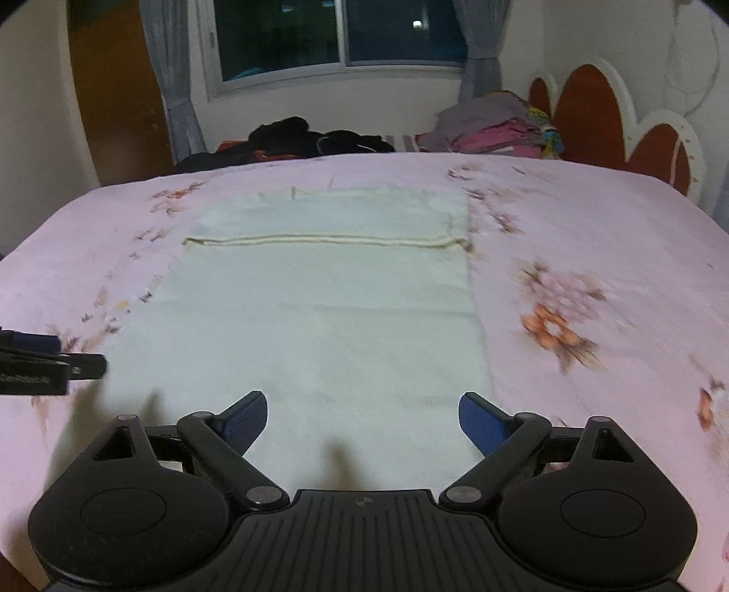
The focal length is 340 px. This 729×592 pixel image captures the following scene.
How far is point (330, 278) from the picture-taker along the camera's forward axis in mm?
363

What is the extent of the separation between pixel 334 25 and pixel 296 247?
2.019 meters

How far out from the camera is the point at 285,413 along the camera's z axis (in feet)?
0.791

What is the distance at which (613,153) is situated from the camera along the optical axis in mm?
969

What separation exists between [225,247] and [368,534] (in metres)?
0.449

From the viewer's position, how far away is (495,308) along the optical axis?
12.55 inches

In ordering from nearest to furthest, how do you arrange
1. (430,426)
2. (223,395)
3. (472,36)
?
1. (430,426)
2. (223,395)
3. (472,36)

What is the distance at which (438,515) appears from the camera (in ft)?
0.170

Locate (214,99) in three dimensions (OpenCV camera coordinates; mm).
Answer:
(-987, -1434, 1762)

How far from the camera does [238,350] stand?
0.290 m

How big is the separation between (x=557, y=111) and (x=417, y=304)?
1732 millimetres

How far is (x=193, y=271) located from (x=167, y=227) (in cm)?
19.2

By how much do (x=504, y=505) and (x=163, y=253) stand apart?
525mm

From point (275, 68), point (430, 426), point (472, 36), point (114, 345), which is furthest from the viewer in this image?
point (275, 68)

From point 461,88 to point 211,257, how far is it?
2.014 meters

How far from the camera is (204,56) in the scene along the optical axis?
155.4cm

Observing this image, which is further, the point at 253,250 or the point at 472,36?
the point at 472,36

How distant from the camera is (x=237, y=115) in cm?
184.2

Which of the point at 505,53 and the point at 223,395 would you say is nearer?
the point at 223,395

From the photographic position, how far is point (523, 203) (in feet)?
1.634

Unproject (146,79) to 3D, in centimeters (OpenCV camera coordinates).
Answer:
(-148.6, -161.4, 154.4)

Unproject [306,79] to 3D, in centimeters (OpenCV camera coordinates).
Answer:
(-35.5, -147.0, 173.4)

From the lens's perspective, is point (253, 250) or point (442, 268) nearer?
point (442, 268)
